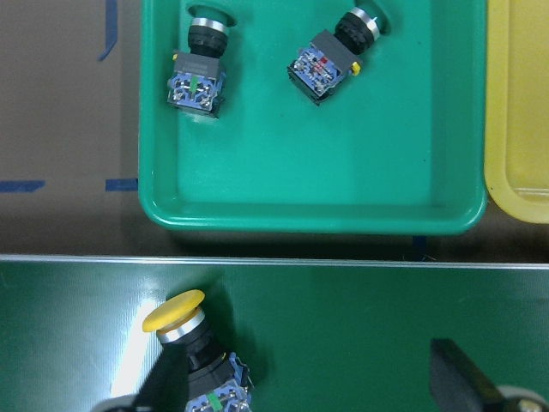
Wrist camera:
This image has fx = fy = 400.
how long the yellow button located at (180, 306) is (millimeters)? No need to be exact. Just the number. 40
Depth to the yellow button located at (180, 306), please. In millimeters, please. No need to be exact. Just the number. 235
